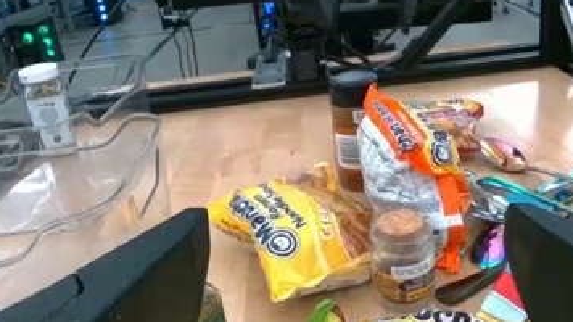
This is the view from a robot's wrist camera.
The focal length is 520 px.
(1) Estimate the distance that separates the surface at (356, 37) and the surface at (329, 142).
(a) 0.26 m (b) 0.51 m
Solution: b
(2) What's the camera's distance to the surface at (356, 37)?
(a) 1.93 m (b) 1.04 m
Solution: b
(3) Which sits closer to the camera, the surface at (419, 73) or the surface at (475, 276), in this frame?
(a) the surface at (475, 276) (b) the surface at (419, 73)
Solution: a
(4) please estimate depth for the surface at (296, 247)
(a) 1.37 m (b) 0.35 m (c) 0.69 m
Solution: b
(5) Give the depth of the surface at (258, 111) relative to the camera.
(a) 0.36 m (b) 0.72 m (c) 0.17 m
Solution: b
(6) Along the viewing direction, how far away is the surface at (329, 142)?
(a) 0.59 m (b) 1.19 m
Solution: a
